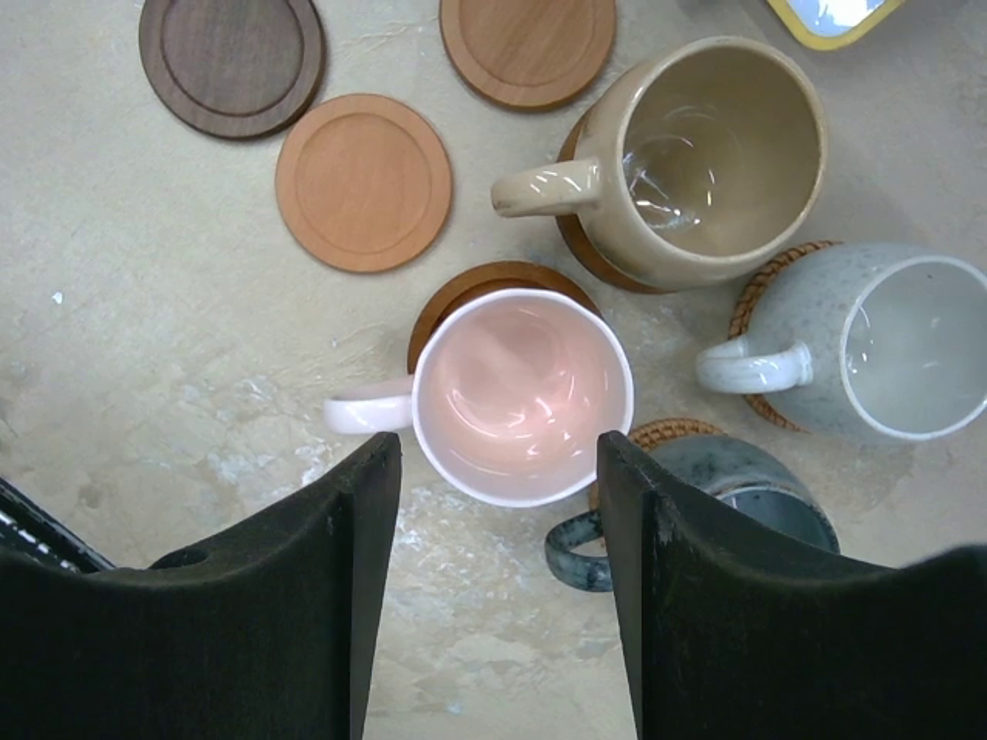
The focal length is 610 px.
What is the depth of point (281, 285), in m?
0.320
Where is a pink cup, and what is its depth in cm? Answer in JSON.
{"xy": [525, 393], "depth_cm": 32.5}
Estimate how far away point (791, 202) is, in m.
0.248
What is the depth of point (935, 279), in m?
0.263
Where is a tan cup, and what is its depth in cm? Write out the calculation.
Location: (727, 153)
Edges: (581, 263), (804, 75)
Size in the image = sqrt((804 - 581)^2 + (263 - 75)^2) = 292 px
Physical size: about 13.1 cm
Depth = focal length * physical size / size in the image = 610 * 13.1 / 292 = 27.4 cm
